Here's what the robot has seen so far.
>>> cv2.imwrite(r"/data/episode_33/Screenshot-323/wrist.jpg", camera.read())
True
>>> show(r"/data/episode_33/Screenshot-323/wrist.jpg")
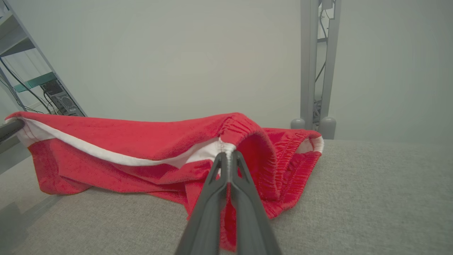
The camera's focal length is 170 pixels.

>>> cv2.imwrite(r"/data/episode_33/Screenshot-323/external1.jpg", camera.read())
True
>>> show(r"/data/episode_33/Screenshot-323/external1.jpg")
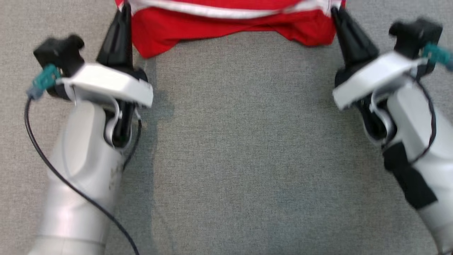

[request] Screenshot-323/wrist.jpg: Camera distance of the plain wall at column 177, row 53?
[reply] 53.0 centimeters.
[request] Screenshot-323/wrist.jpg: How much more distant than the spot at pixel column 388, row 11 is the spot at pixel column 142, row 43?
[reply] 24.6 centimeters.
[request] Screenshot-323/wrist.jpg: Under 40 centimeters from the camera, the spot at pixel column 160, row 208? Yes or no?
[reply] Yes.
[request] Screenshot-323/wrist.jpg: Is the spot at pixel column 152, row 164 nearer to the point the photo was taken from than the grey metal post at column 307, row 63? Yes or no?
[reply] Yes.
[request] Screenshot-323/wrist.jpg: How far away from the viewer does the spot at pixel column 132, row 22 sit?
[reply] 52.4 centimeters.
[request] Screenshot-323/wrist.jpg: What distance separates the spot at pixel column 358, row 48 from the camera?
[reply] 36.1 centimeters.
